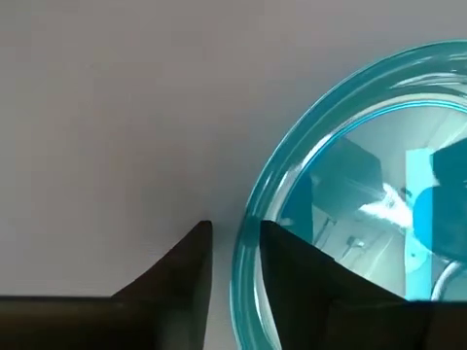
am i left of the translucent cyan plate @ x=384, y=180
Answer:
Yes
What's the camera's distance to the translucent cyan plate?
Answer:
0.13 m
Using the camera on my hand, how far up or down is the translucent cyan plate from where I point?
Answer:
Up 0.01 m
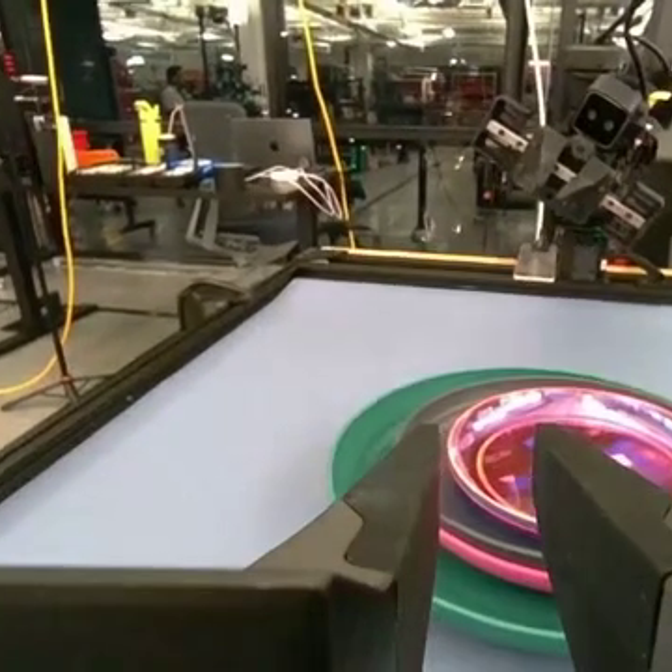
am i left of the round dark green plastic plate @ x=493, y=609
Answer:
Yes
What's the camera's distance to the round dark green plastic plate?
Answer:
0.26 m
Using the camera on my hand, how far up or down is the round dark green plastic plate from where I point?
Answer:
Down 0.14 m
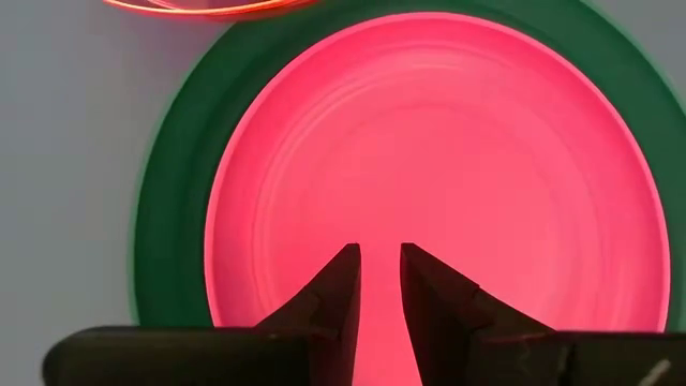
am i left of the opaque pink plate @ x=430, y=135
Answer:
Yes
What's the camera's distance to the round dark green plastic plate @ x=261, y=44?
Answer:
0.14 m
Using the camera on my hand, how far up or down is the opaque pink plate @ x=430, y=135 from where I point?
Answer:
Up 0.03 m
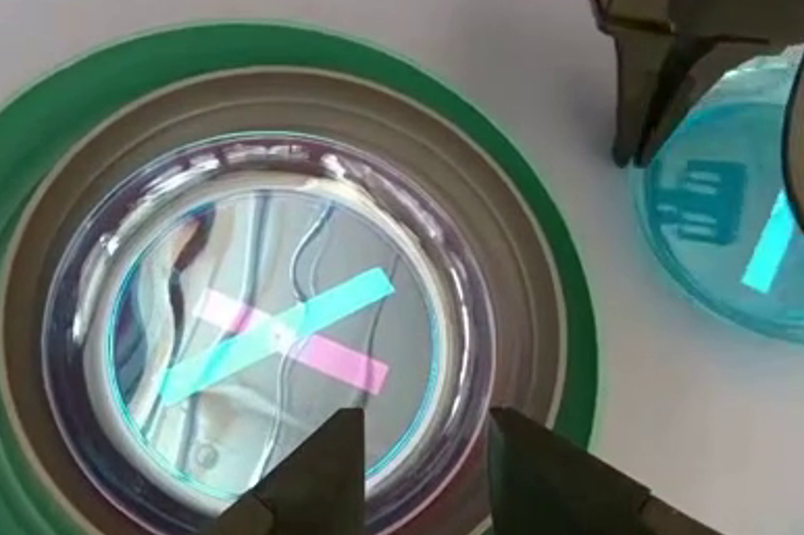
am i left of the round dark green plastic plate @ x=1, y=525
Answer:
No
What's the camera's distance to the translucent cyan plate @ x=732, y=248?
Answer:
0.32 m
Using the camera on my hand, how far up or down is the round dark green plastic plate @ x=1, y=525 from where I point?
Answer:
Down 0.08 m
